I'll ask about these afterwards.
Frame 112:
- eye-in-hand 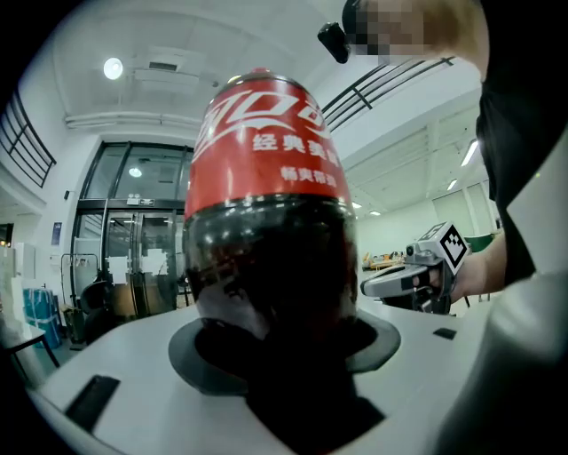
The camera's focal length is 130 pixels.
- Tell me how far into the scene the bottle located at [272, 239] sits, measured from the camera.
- About 7 cm.
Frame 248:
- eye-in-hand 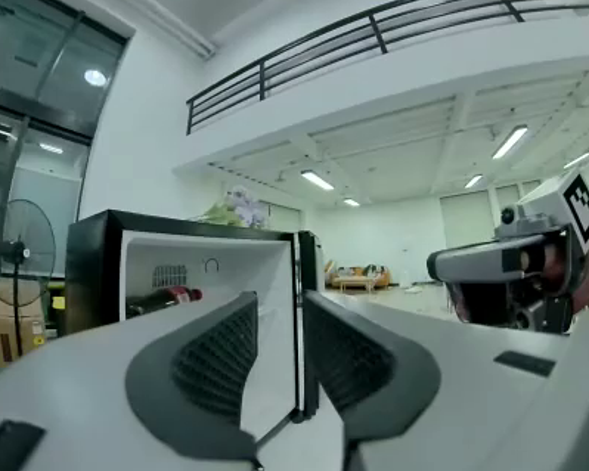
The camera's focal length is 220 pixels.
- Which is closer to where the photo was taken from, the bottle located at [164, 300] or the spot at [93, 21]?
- The bottle located at [164, 300].
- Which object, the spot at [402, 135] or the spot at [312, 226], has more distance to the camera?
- The spot at [312, 226].
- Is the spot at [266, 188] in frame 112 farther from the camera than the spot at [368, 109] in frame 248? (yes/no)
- No.
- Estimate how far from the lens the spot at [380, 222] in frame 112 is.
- About 501 cm.
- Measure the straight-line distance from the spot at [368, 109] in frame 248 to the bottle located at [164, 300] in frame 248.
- About 210 cm.
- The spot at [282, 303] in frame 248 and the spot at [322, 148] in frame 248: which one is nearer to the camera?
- The spot at [282, 303] in frame 248.
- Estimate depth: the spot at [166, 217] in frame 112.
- About 243 cm.
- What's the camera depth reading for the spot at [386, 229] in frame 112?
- About 479 cm.
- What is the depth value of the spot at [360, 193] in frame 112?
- About 332 cm.
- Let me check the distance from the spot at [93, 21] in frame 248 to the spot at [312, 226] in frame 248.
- About 700 cm.
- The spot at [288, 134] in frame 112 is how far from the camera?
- About 8 cm.
